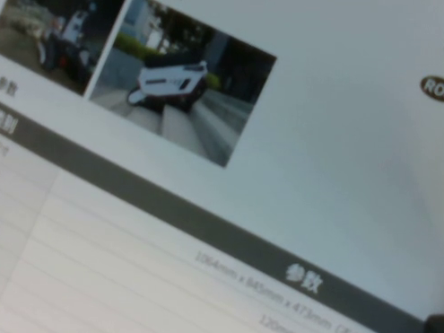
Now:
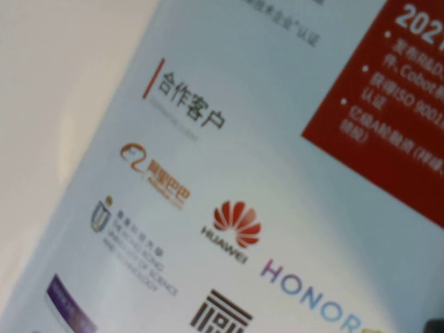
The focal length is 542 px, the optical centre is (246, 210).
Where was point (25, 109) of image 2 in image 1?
out of view
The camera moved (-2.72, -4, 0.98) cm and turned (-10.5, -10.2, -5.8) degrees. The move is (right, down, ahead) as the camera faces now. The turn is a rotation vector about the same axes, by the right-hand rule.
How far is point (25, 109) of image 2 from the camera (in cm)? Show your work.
Match in image 1: out of view, so can't triangulate
Depth by eye ≈ 17.1 cm
